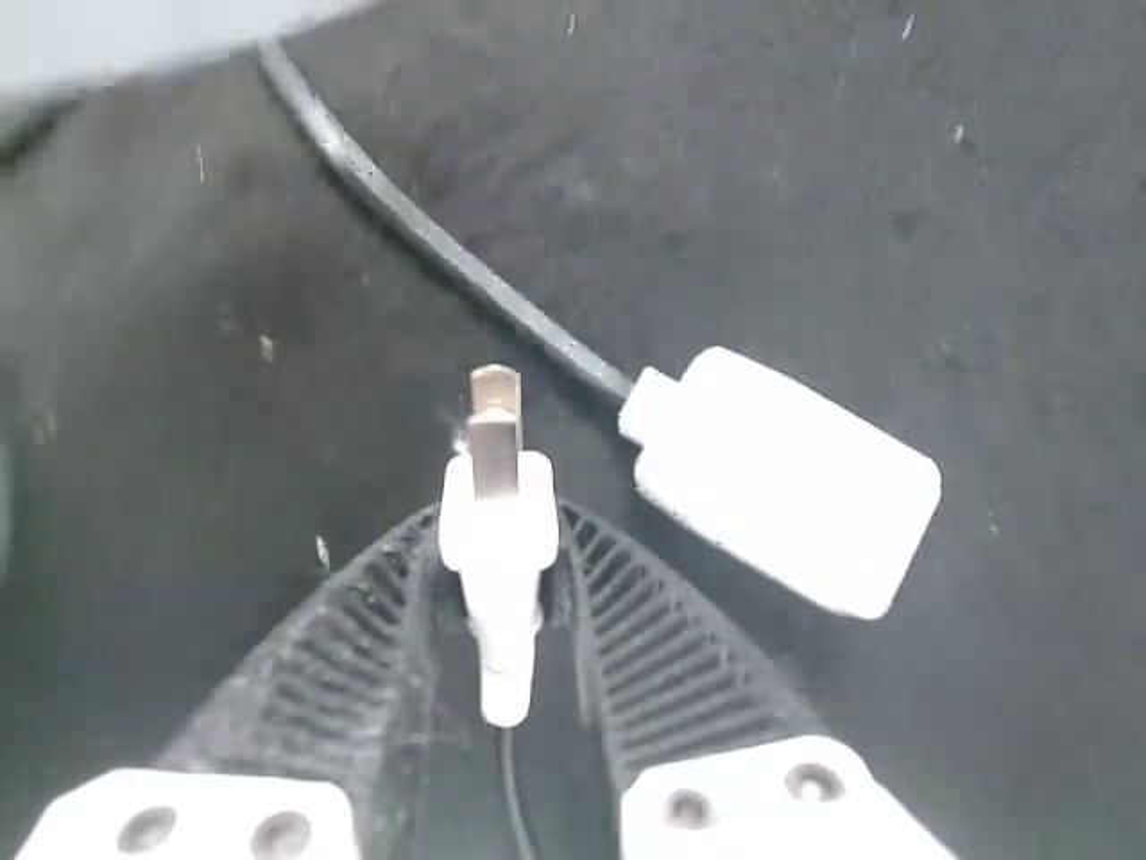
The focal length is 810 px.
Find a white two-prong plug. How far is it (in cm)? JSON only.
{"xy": [498, 502], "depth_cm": 11.8}
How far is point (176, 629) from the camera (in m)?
0.15
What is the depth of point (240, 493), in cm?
15.6
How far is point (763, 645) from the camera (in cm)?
15.8
